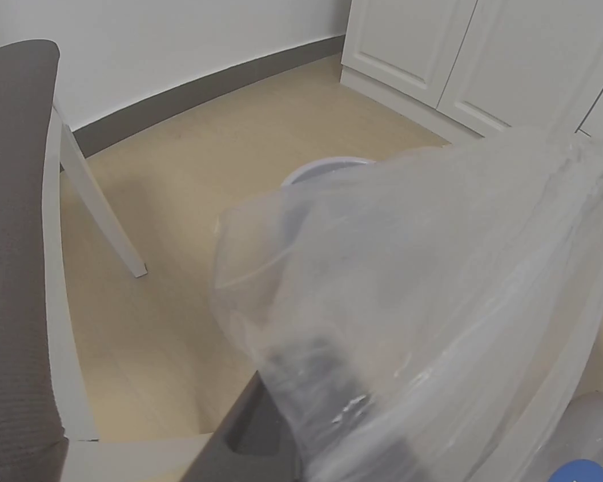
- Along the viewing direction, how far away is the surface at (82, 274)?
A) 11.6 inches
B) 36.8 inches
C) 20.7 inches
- C
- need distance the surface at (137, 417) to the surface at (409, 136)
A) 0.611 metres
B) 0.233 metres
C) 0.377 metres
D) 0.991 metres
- D
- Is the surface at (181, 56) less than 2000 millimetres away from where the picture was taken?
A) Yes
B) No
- A
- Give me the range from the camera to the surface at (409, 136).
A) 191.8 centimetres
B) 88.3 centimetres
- B
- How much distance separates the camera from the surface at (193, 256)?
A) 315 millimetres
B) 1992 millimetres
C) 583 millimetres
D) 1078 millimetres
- C
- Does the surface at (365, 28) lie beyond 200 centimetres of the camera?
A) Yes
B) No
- B
